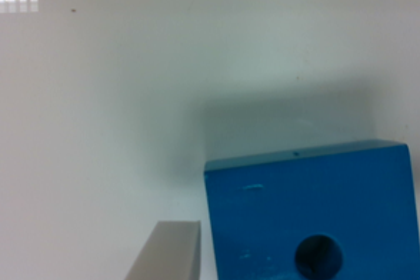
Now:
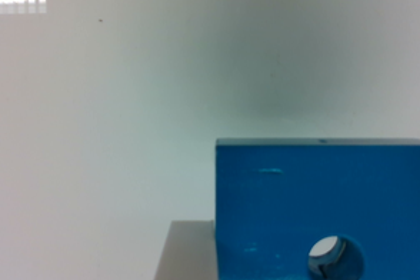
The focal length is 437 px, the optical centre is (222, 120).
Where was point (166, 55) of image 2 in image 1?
[160, 51]
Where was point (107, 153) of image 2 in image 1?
[84, 181]
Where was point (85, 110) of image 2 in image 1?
[53, 125]
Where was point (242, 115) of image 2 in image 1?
[260, 129]
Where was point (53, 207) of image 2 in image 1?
[14, 253]
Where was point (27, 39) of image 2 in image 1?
out of view
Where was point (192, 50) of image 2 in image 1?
[194, 45]
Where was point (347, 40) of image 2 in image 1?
[399, 30]
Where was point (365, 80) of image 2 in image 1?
out of view
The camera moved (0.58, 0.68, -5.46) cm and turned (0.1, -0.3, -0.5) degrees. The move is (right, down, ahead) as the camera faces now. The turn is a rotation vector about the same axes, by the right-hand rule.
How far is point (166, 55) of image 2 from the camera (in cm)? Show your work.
Same point in image 1: (160, 51)
Lens distortion: small
Without the rotation = (160, 51) rotated by (-0.1, 0.3, 0.5) degrees = (163, 51)
Disparity in y = 51 - 55 = -4 px, too small to triangulate
Estimated depth ≈ 22.7 cm
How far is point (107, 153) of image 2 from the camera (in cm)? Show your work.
Same point in image 1: (84, 181)
Lens distortion: small
Without the rotation = (84, 181) rotated by (-0.1, 0.3, 0.5) degrees = (86, 180)
Disparity in y = 180 - 153 = 27 px
Pixels from centre = 180 - 120 = 60 px
Depth = (focal length × move down - pixels from centre × move ahead) / disparity = (437 × 0.68 - 60 × (-5.46)) / 27 = (297.16 - (-327.6)) / 27 = 624.76 / 27 = 23.1 cm
